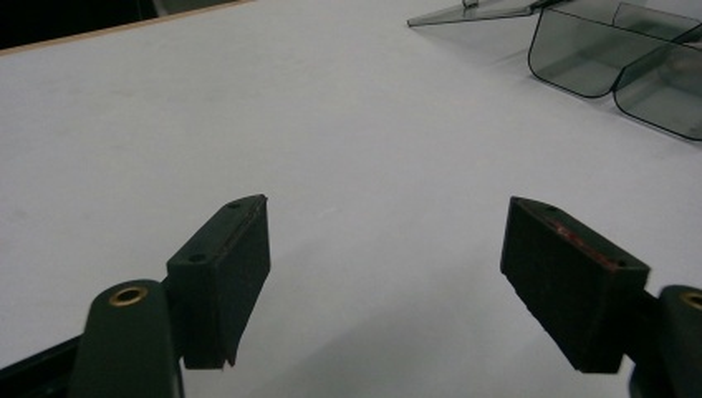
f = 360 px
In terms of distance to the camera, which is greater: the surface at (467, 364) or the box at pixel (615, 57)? the box at pixel (615, 57)
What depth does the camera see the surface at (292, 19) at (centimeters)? about 34.9 cm
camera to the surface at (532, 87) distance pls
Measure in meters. about 0.249 m
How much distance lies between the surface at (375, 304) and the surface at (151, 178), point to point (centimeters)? about 13.1 cm
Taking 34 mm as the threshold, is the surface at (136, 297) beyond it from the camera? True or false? true
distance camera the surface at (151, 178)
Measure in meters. about 0.183 m
